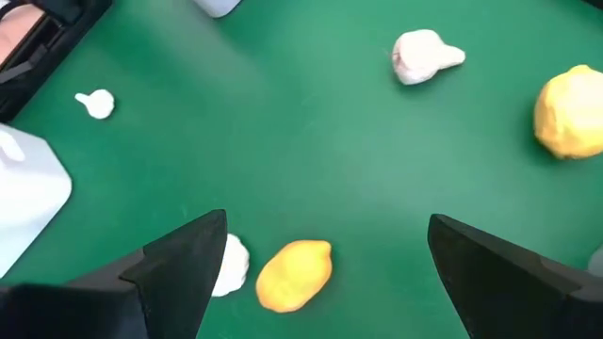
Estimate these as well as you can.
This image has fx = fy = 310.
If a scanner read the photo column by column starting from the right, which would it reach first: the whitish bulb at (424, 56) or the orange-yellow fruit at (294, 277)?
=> the whitish bulb
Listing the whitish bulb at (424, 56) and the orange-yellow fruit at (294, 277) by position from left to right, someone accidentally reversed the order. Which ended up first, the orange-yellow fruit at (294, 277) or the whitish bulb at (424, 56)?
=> the whitish bulb
